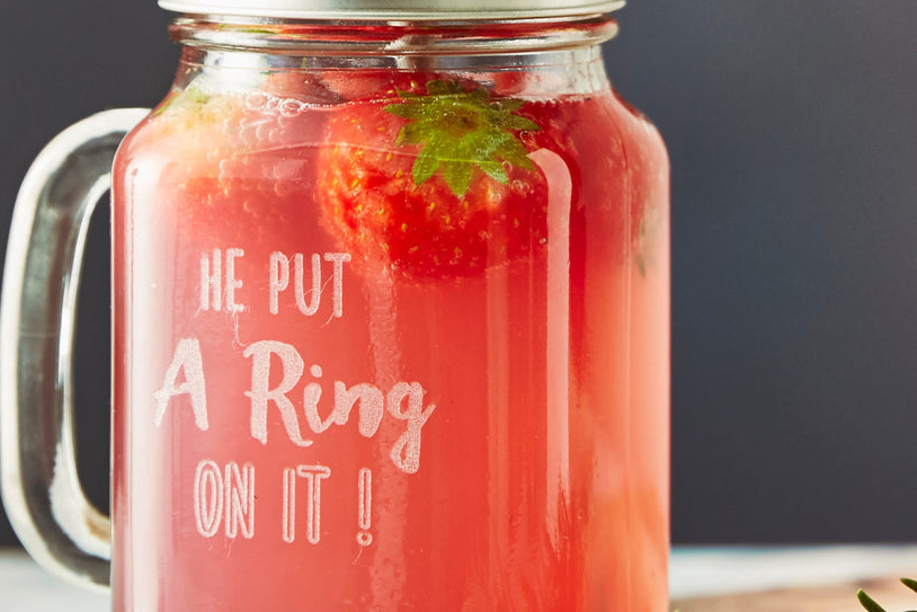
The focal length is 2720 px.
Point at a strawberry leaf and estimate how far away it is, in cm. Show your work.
Position in the image: (462, 133)
Endpoints: (389, 112), (527, 150)
Size in the image = sqrt((527 - 389)**2 + (150 - 112)**2) = 143 px
Actual size ~ 2.2 cm
Depth = focal length * actual size / size in the image = 2720 * 2.2 / 143 = 41.8 cm
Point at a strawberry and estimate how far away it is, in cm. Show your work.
Position in the image: (429, 180)
Endpoints: (317, 183), (540, 176)
Size in the image = sqrt((540 - 317)**2 + (183 - 176)**2) = 223 px
Actual size ~ 3.4 cm
Depth = focal length * actual size / size in the image = 2720 * 3.4 / 223 = 41.5 cm
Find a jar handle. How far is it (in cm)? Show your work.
Position in the image: (52, 351)
Endpoints: (42, 565), (62, 132)
Size in the image = sqrt((62 - 42)**2 + (565 - 132)**2) = 433 px
Actual size ~ 7.5 cm
Depth = focal length * actual size / size in the image = 2720 * 7.5 / 433 = 47.1 cm
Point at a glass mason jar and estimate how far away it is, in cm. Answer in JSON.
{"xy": [367, 339], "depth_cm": 41.3}
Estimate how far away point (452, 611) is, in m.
0.416
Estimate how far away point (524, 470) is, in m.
0.419
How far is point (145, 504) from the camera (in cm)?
43.8
